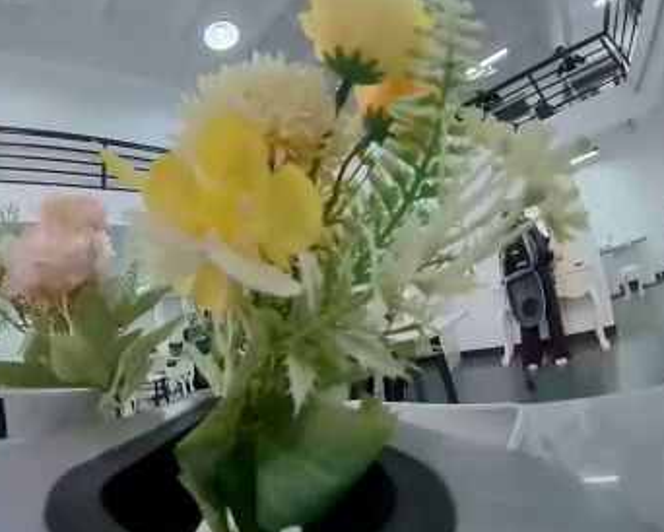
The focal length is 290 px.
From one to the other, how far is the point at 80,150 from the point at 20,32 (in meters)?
1.954

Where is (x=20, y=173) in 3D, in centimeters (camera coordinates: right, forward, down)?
(-297.5, 176.3, -90.0)

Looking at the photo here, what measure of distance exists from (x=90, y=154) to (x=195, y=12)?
2.472m

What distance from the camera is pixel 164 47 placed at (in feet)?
10.337

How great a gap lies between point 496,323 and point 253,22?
4955mm

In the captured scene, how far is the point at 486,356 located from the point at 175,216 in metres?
3.570

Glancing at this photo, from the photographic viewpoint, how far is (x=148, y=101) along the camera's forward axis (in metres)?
2.999

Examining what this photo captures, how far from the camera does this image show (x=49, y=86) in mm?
2006

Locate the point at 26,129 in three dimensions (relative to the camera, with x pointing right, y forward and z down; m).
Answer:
(-3.072, 1.801, -1.436)

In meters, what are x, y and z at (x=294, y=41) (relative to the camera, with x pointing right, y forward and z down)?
(-0.448, 4.014, -3.627)

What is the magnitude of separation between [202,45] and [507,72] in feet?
16.871

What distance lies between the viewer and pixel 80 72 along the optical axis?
2.301 meters

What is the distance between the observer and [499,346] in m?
2.888

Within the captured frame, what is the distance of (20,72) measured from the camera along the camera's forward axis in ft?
5.667

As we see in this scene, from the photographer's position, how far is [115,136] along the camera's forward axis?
2.603 m

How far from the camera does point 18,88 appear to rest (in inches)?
67.72

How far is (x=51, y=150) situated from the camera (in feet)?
6.623

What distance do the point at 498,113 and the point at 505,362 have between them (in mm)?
3599
